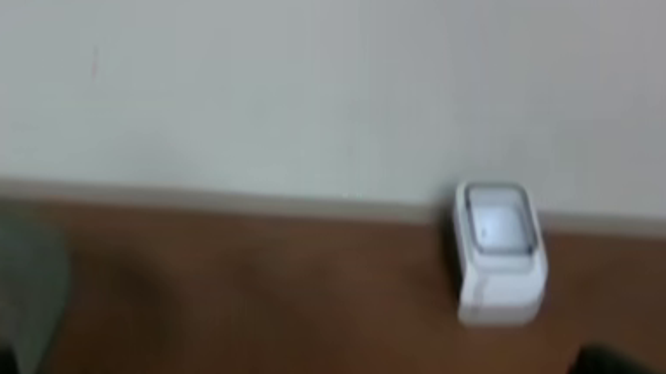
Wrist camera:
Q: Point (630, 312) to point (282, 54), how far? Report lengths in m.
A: They're about 0.481 metres apart.
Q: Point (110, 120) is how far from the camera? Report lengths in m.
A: 0.618 metres from the camera.
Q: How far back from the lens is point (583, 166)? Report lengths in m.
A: Approximately 0.691 metres.
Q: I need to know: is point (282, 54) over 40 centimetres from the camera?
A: Yes
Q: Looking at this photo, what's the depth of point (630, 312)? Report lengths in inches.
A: It's about 25.9 inches away.
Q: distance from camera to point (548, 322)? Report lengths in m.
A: 0.634 metres or so.
